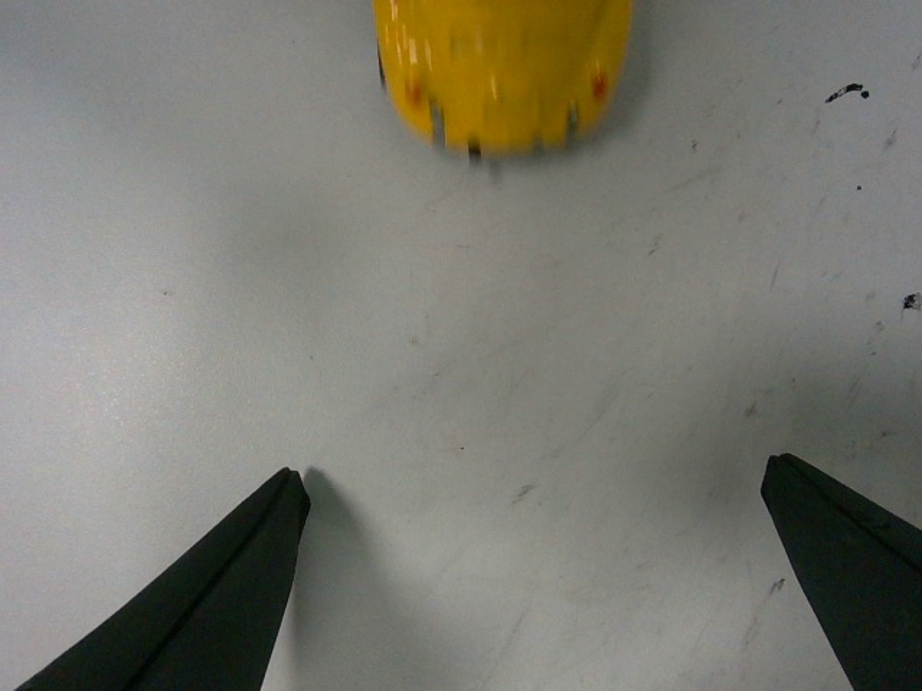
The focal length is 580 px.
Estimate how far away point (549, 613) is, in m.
0.107
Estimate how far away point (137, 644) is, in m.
0.065
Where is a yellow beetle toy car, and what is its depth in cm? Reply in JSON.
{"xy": [503, 65], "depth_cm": 9.1}
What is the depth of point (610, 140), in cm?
11.2
